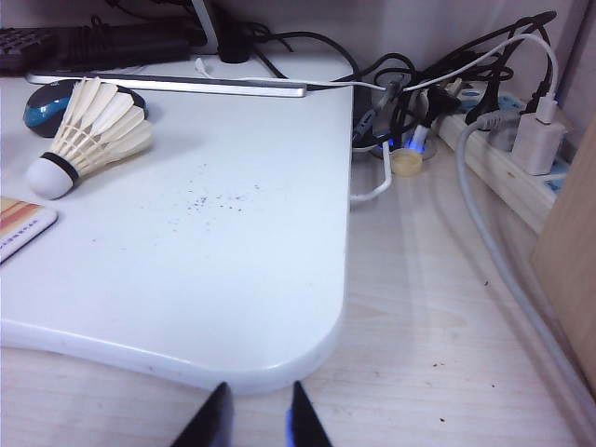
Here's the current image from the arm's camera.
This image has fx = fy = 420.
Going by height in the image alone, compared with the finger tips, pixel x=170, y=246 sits higher.
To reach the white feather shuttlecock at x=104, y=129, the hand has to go left.
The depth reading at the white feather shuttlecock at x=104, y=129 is 30 cm.
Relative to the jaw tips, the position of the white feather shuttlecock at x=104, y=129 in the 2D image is higher.
